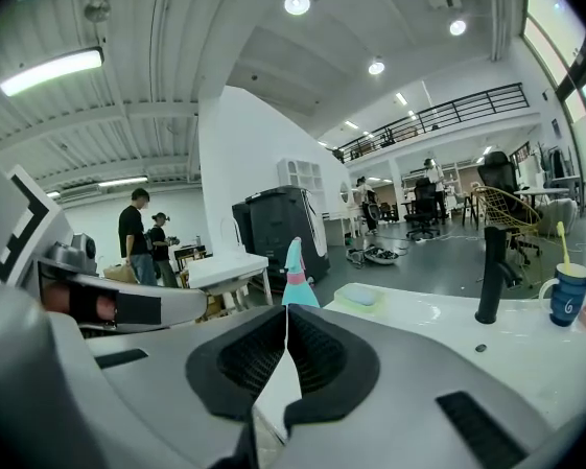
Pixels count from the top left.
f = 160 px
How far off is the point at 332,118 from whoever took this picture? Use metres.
roughly 5.681 metres
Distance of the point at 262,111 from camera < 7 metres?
yes
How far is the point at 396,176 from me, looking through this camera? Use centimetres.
roughly 455.1 centimetres
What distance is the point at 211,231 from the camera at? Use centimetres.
roughly 146.2 centimetres
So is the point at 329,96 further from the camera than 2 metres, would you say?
yes
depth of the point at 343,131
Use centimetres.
roughly 703.5 centimetres
